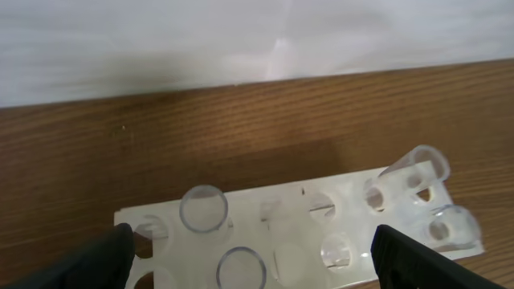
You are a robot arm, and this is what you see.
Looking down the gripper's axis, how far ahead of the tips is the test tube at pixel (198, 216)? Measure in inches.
0.9 inches forward.

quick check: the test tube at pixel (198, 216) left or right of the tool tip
Going by the photo, left.

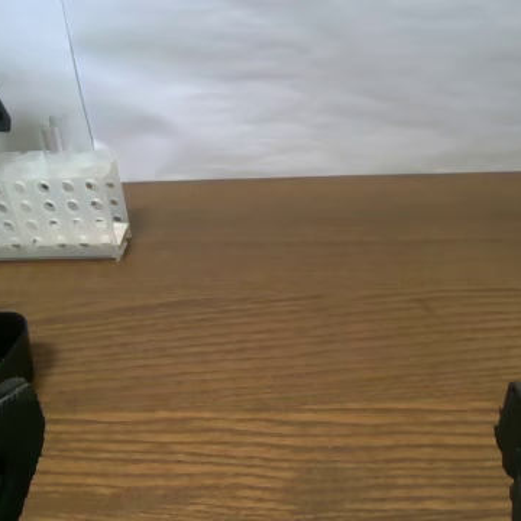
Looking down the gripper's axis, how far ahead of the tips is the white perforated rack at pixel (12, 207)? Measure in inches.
12.2 inches forward.

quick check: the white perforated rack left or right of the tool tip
Going by the photo, left.

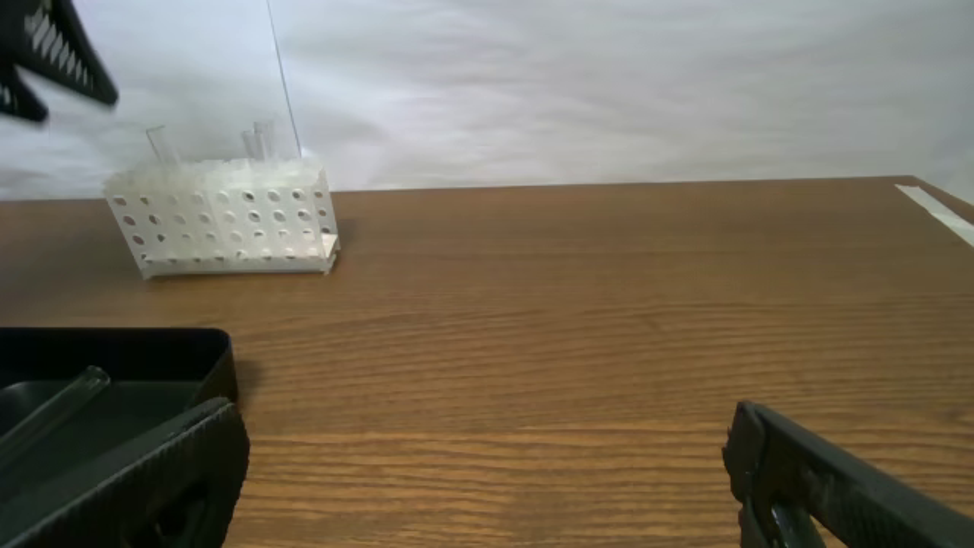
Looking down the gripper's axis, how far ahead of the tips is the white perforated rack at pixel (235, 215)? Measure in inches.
12.3 inches forward.

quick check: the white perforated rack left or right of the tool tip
Going by the photo, left.

